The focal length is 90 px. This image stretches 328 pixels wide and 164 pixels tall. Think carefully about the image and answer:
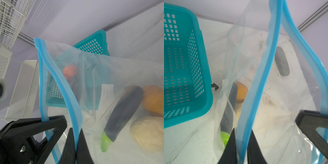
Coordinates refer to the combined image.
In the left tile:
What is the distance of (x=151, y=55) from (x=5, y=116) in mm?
721

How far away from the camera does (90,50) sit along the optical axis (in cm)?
41.3

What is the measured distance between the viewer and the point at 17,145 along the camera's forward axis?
108 mm

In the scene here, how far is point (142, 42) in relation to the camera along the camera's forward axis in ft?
1.081

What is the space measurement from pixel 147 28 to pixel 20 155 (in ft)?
1.487

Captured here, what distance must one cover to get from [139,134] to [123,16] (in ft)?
1.380

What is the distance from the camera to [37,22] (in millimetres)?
480

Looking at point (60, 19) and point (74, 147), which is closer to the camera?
point (74, 147)

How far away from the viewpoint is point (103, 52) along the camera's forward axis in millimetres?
298

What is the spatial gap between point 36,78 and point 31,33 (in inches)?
11.61

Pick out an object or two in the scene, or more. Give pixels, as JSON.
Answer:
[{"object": "zip-top bag", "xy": [122, 74]}]

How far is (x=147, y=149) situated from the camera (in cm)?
21.1

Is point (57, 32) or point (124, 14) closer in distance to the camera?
point (124, 14)

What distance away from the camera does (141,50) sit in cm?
32.6

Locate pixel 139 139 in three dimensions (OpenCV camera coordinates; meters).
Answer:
(0.123, 0.115, 0.212)

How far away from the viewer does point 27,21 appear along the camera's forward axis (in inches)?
18.99

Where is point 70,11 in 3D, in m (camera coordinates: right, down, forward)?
(-0.056, -0.300, 0.407)

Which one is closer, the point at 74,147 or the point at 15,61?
the point at 74,147
